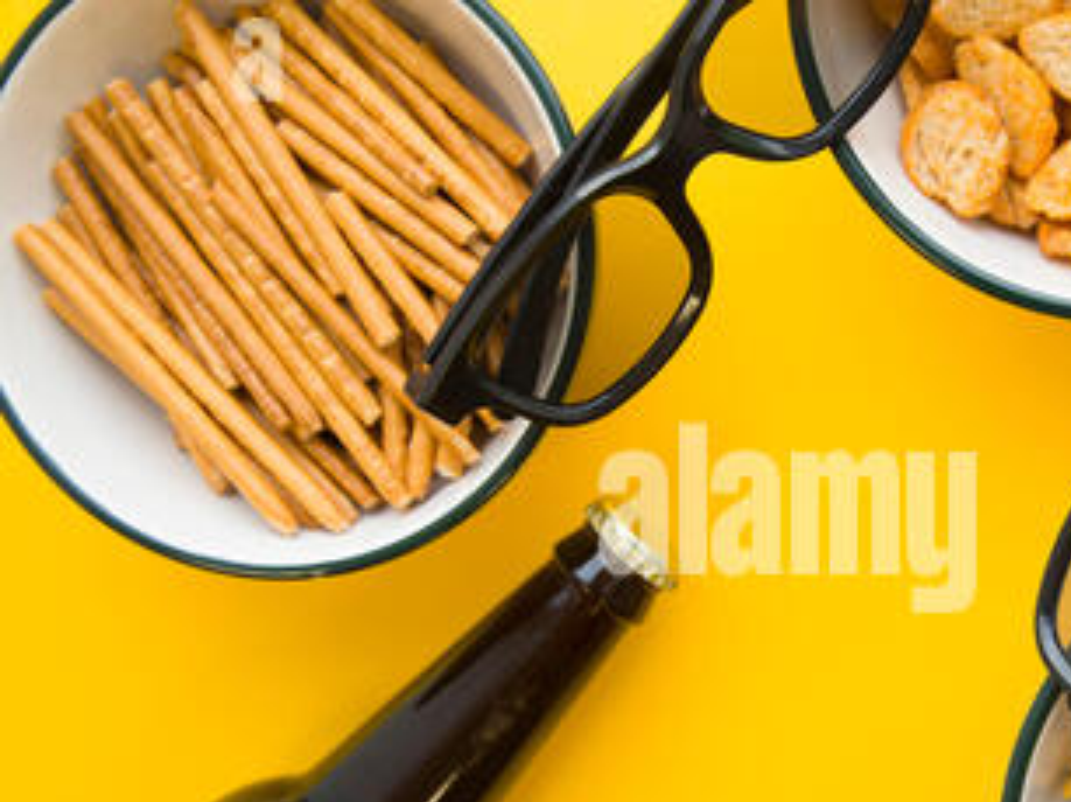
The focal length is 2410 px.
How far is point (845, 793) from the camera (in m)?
0.575
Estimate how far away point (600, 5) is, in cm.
55.8
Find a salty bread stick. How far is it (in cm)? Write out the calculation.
Location: (215, 250)
Edges: (113, 82), (320, 429)
Size in the image = √((320 - 113)² + (429 - 82)²) = 404 px
True size ≈ 8.8 cm
Depth = focal length × true size / size in the image = 2410 × 8.8 / 404 = 52.5 cm
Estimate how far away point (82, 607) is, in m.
0.580
